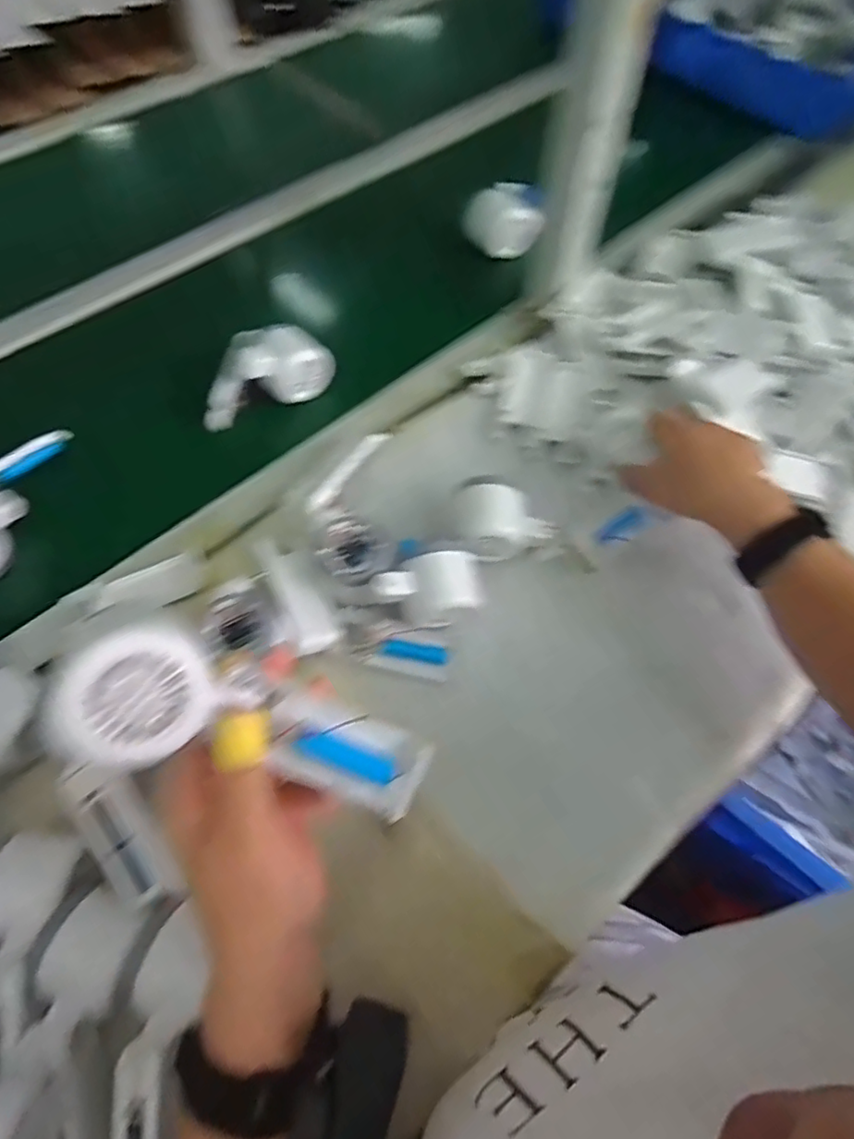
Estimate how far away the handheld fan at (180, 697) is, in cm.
27.6
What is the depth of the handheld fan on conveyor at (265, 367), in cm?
59.7
